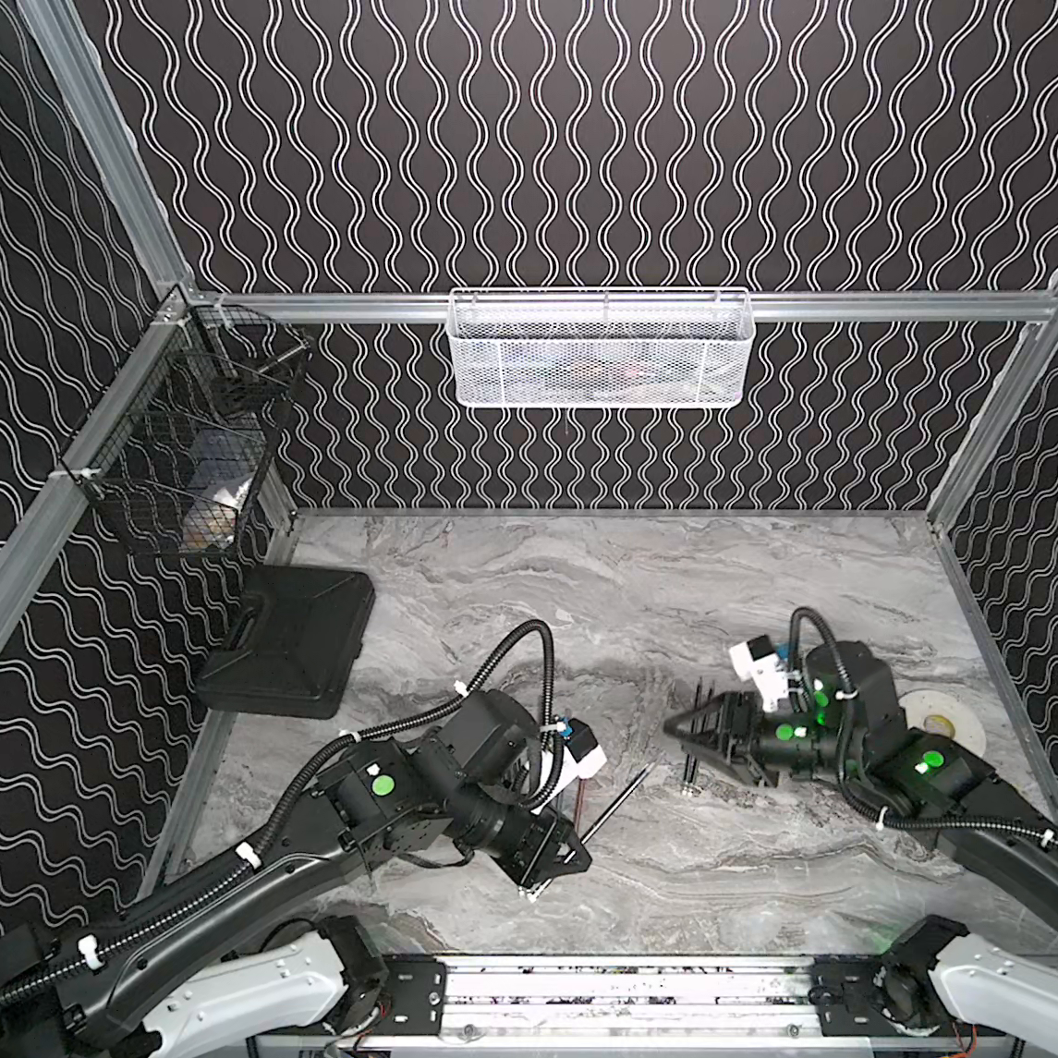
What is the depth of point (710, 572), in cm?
115.3
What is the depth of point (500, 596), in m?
1.116
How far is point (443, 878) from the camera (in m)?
0.847
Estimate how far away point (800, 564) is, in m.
1.164
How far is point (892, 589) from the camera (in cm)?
114.3
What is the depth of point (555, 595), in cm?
112.4
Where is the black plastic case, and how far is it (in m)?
(300, 628), 1.005 m
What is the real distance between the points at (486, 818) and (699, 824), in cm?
39.5
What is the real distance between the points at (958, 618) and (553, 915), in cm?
77.1
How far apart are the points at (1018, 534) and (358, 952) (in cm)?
106.3
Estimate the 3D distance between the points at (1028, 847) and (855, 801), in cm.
12.5
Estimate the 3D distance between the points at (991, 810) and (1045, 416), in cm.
73.1
